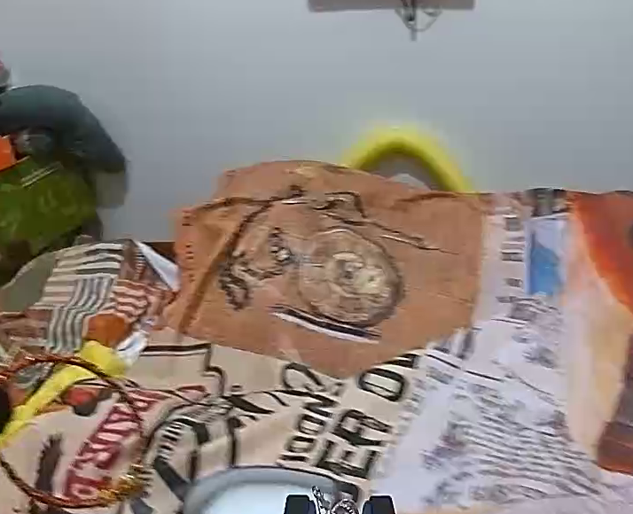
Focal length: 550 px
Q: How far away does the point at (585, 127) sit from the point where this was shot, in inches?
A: 49.2
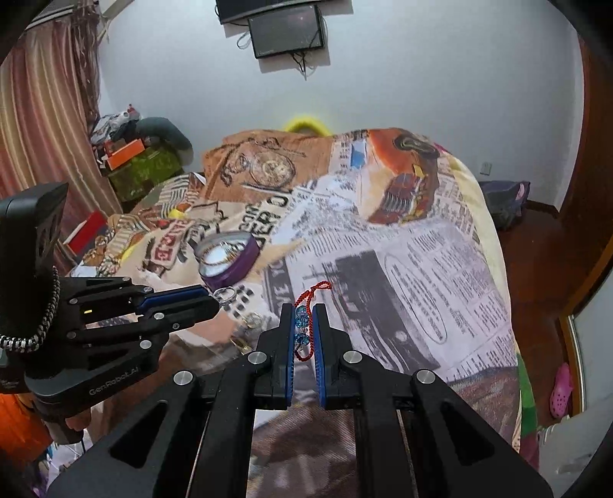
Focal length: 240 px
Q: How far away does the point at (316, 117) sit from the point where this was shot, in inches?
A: 49.7
